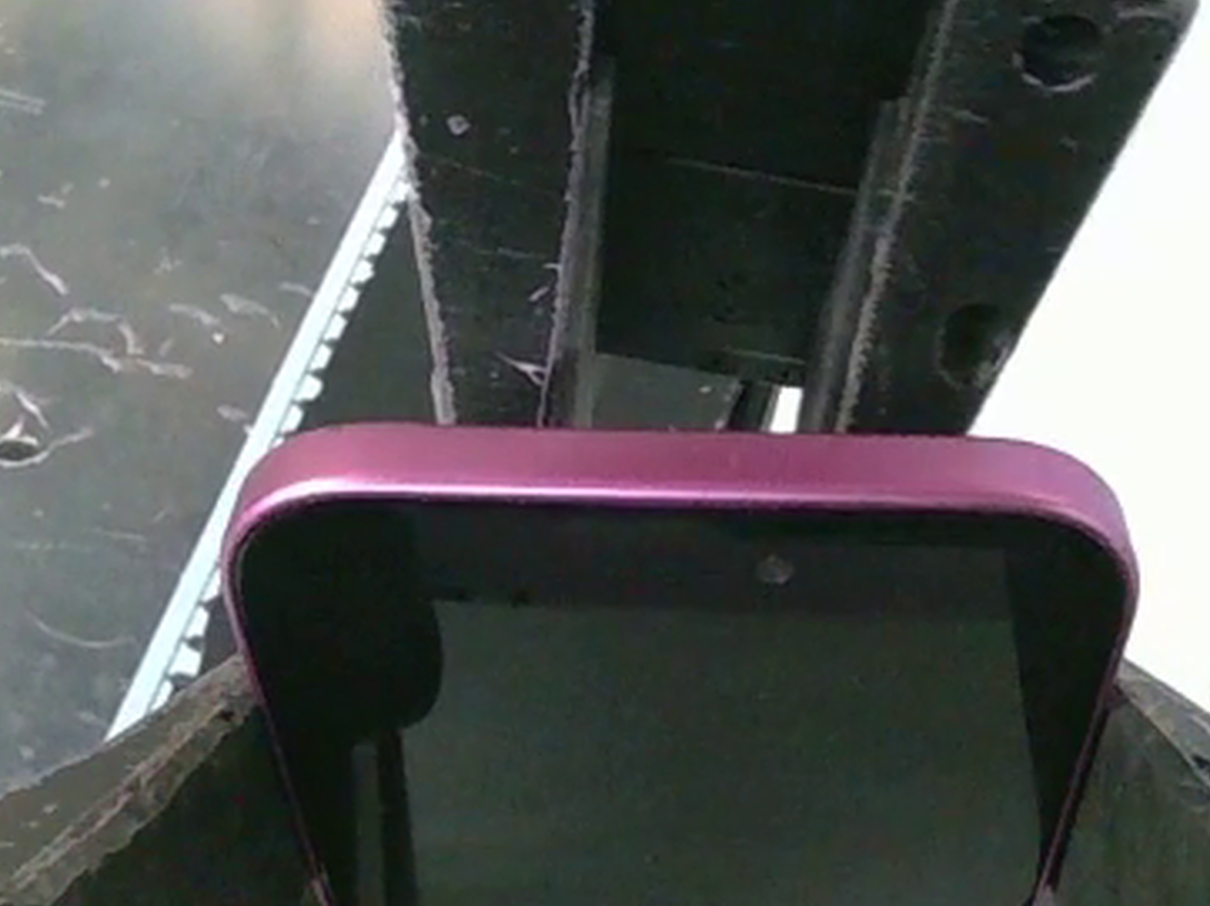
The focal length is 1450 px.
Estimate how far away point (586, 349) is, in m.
0.171
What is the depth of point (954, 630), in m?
0.110
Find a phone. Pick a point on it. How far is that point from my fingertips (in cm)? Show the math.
Where the fingertips would meet: pixel (676, 664), depth ~ 14.9 cm
Phone: pixel (686, 673), depth ~ 11.3 cm
Ahead = object depth - fingertip depth = 11.3 - 14.9 = -3.6 cm
Right of the fingertips ~ 0.1 cm
Down from the fingertips ~ -0.4 cm
Straight-line distance = sqrt(ahead**2 + right**2 + down**2) = sqrt((-3.6)**2 + 0.1**2 + (-0.4)**2) = 3.6 cm
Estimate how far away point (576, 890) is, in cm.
13.2
